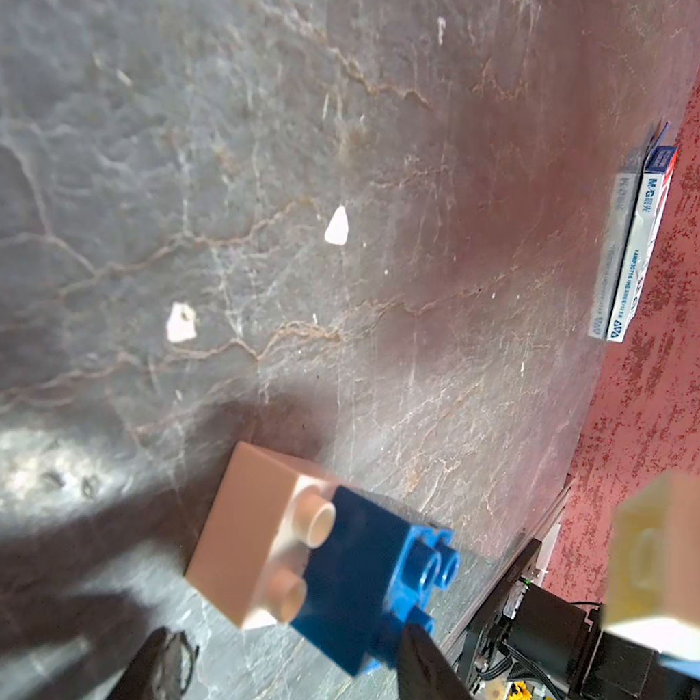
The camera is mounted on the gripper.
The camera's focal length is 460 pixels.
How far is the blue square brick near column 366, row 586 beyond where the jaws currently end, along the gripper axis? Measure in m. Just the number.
0.007

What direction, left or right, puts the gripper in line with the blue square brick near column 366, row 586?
right

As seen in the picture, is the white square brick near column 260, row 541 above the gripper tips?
yes

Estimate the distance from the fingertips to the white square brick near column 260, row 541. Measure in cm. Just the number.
2.1

